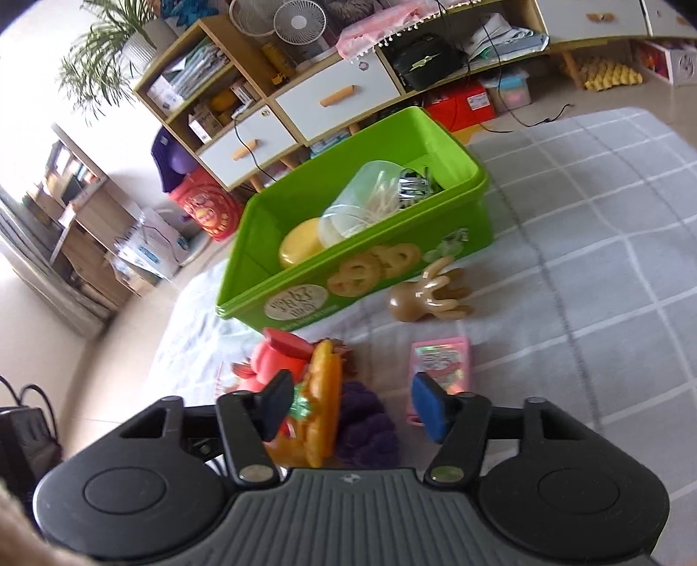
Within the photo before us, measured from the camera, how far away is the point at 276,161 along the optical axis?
110.6 cm

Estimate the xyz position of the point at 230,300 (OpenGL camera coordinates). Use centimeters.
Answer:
(-10.1, 0.2, -26.0)

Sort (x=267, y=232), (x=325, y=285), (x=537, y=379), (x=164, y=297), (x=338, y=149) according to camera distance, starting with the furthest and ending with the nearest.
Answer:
(x=164, y=297), (x=267, y=232), (x=338, y=149), (x=325, y=285), (x=537, y=379)

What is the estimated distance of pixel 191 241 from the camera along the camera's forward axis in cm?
164.1

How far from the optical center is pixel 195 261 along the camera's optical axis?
1.494 metres

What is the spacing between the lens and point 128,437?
0.064 metres

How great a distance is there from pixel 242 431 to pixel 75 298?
2532 millimetres

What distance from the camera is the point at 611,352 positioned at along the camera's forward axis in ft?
0.468

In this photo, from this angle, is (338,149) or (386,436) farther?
(338,149)

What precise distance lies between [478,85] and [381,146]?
786mm

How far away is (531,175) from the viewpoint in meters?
0.253

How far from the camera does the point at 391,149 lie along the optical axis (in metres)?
0.356

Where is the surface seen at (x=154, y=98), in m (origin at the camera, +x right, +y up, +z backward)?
(-0.713, 0.744, -0.843)

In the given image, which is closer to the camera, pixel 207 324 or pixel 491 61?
pixel 207 324

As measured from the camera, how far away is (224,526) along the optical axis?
0.133ft

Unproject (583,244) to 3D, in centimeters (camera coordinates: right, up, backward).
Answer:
(16.8, 4.2, -18.8)

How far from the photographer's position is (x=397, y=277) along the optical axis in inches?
10.00

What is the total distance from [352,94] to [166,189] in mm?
874

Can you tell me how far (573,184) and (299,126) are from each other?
0.956 m

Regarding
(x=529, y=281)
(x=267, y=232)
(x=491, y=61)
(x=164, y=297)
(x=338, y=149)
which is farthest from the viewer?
(x=164, y=297)

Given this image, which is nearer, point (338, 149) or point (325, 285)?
point (325, 285)

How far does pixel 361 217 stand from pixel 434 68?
0.822 meters

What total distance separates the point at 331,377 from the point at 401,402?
57 mm
